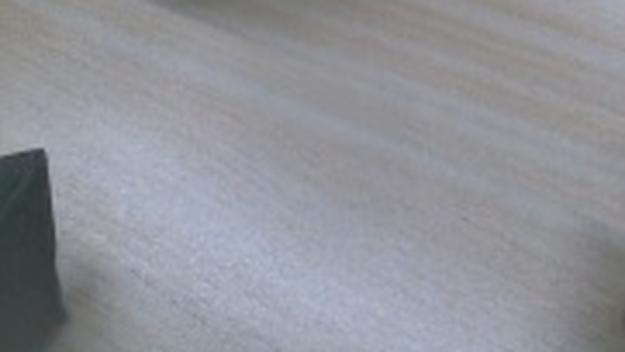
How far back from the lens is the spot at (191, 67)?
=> 12.0 centimetres
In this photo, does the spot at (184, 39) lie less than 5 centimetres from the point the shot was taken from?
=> no
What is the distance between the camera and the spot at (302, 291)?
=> 10.4 centimetres
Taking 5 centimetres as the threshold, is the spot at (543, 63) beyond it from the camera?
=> yes
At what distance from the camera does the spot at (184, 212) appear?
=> 10.9 centimetres
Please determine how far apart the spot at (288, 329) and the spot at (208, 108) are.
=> 3.7 centimetres
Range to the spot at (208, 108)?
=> 11.6 centimetres
